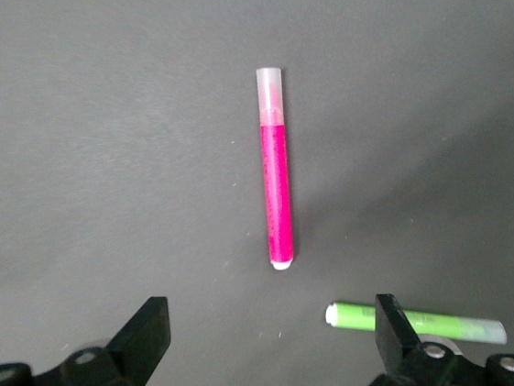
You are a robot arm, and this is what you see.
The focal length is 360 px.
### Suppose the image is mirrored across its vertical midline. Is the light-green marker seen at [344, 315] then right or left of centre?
Left

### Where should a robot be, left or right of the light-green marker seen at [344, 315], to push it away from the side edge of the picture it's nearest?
Right

